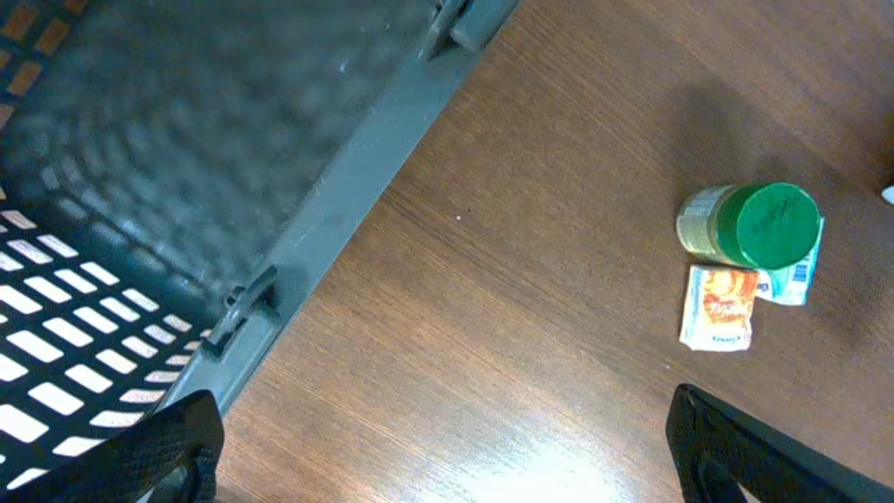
required lateral move for the orange packet at (721,291) ... right
the orange packet at (721,291) approach depth from fingertips (centimetres) ... 27.5
